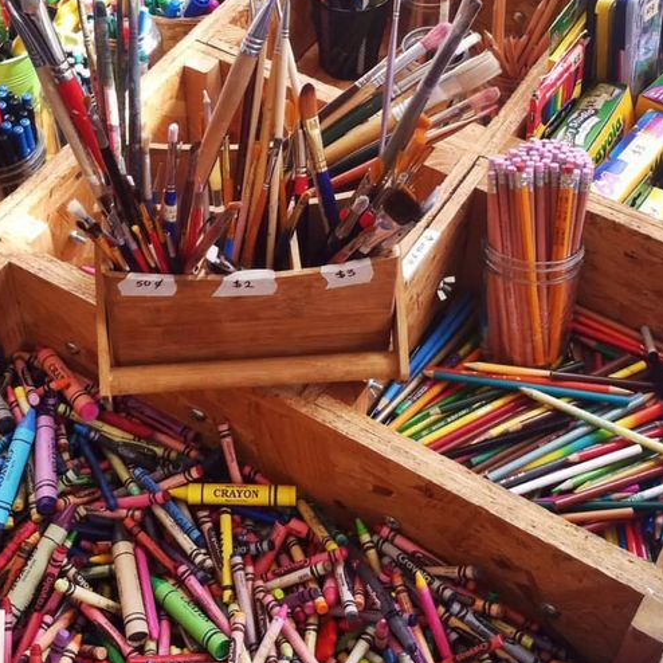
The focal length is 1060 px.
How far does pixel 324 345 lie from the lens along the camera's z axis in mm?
1171

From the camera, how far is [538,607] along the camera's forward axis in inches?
45.2

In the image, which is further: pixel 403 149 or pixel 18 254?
pixel 18 254

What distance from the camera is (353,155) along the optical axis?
3.82ft

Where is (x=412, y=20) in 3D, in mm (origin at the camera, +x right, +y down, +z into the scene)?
(126, -480, 1625)

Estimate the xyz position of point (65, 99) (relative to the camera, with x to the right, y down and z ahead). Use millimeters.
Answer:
(-244, -212, 952)

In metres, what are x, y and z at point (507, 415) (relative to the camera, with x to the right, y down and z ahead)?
(0.21, 0.10, 1.29)

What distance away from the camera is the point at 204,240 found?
104cm

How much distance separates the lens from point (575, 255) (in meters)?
1.28

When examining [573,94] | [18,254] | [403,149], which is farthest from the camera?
[573,94]

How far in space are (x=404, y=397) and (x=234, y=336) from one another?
0.27 m

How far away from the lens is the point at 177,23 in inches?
61.5

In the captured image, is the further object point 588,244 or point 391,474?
point 588,244

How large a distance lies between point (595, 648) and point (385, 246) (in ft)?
1.57

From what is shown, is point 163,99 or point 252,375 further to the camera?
point 163,99

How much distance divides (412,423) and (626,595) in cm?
33

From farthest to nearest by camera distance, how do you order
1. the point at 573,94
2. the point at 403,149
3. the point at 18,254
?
the point at 573,94
the point at 18,254
the point at 403,149

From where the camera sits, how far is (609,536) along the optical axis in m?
1.22

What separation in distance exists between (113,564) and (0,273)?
1.17 feet

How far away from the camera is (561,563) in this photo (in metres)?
1.07

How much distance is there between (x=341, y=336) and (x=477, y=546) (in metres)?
0.27

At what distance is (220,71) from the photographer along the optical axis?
1.44 meters

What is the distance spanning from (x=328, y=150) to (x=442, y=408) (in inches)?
13.6
